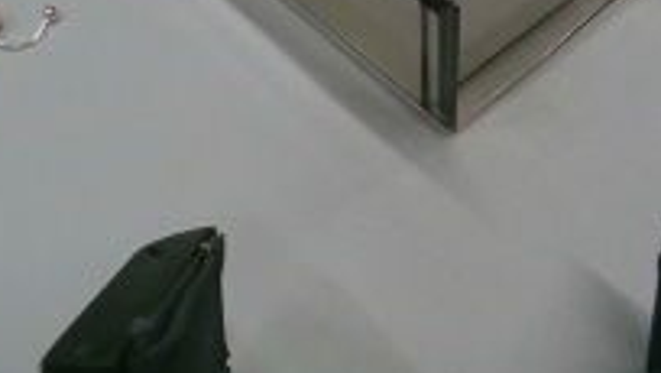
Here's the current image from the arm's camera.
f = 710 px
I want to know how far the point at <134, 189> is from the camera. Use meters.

0.131 m.

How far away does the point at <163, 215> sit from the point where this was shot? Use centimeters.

12.8 cm.

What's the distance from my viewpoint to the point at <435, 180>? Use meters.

0.126 m.

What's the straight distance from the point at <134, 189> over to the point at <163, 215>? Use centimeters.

0.8 cm.

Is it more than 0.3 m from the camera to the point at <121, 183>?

No.

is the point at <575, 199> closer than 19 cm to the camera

Yes.

